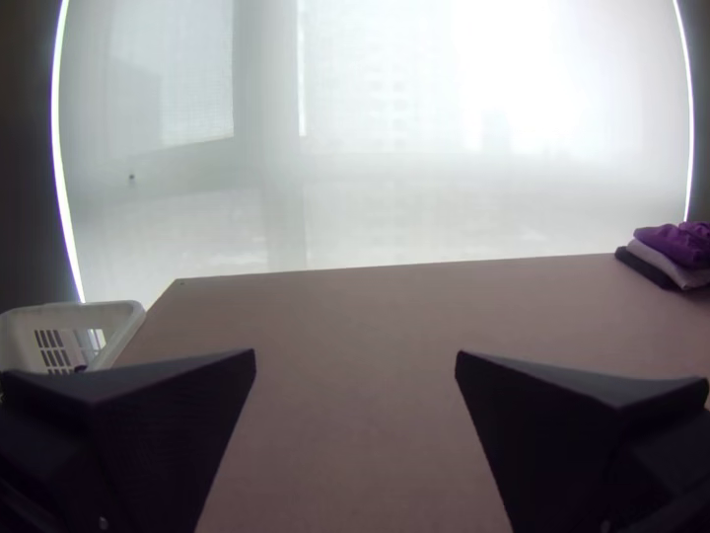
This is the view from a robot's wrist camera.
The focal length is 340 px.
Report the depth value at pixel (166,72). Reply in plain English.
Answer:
The estimated depth of pixel (166,72) from the camera is 52.7 centimeters.
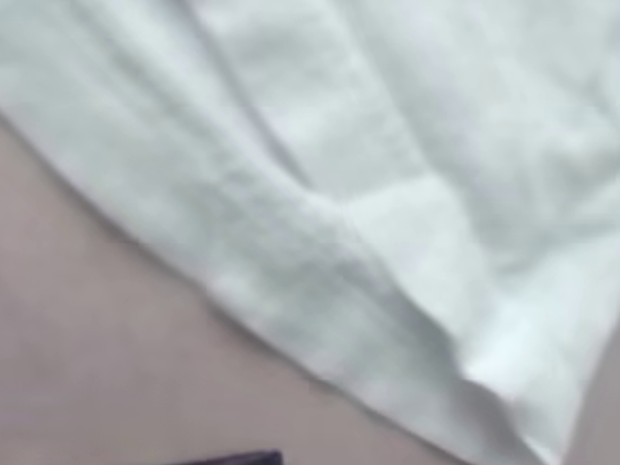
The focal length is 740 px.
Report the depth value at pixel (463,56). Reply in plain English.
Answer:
The estimated depth of pixel (463,56) from the camera is 15.0 centimeters.
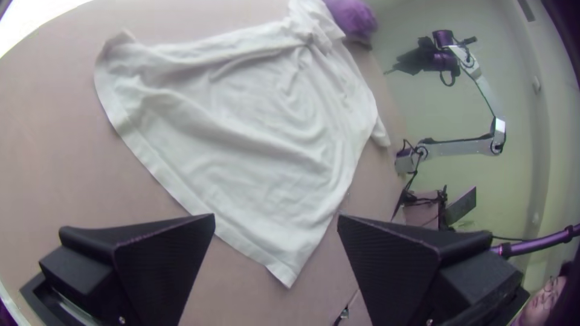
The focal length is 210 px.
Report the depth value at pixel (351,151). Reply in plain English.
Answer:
The estimated depth of pixel (351,151) from the camera is 44.8 centimeters.
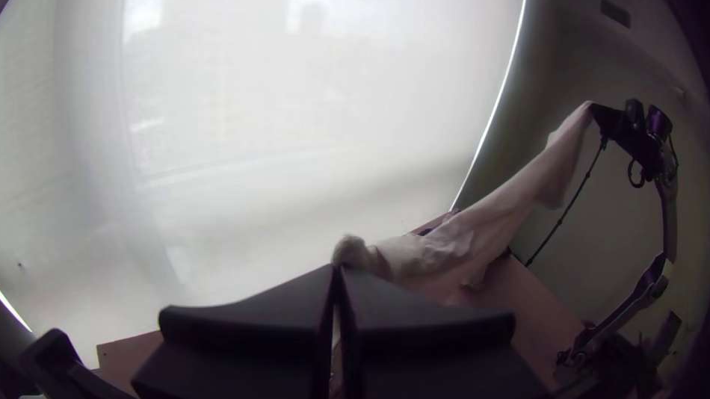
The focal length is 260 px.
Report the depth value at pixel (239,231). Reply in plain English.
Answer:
The estimated depth of pixel (239,231) from the camera is 53.6 centimeters.
